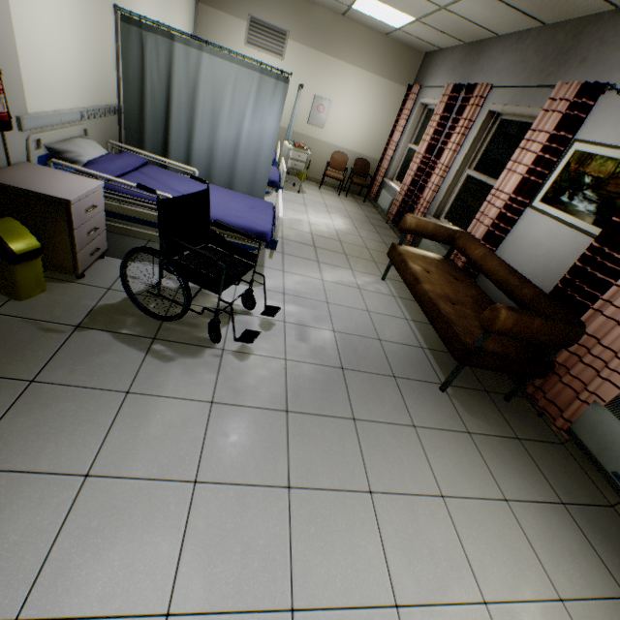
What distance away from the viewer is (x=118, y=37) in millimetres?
3264

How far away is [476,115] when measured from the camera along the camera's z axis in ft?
15.0

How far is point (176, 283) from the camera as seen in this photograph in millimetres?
2922

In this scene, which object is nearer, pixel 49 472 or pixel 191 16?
pixel 49 472

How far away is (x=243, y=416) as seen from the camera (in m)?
2.00

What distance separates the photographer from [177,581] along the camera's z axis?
4.22ft

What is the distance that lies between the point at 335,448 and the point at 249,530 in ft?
2.32

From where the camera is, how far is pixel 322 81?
7078 millimetres

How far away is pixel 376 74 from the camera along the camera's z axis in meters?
7.08

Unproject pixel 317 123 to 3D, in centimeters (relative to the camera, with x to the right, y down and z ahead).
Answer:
(17, -444, 738)

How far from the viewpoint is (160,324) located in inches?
95.9

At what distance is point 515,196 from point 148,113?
4.34 m

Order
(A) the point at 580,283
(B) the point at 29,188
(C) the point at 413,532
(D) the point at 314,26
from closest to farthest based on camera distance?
(C) the point at 413,532, (B) the point at 29,188, (A) the point at 580,283, (D) the point at 314,26

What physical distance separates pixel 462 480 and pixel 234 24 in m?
8.65

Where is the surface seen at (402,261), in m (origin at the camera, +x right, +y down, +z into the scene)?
(1.12, -0.59, 3.74)

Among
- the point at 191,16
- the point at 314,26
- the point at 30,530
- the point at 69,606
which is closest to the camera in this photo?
the point at 69,606

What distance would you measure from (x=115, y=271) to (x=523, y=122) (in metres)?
5.19

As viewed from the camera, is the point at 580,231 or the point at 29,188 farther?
the point at 580,231

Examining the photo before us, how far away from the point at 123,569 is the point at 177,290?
2.06m

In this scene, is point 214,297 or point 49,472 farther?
point 214,297

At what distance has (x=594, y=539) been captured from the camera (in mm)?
2041

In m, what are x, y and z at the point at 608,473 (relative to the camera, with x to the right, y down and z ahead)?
(2.20, 1.20, 2.28)

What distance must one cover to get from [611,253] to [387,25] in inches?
244
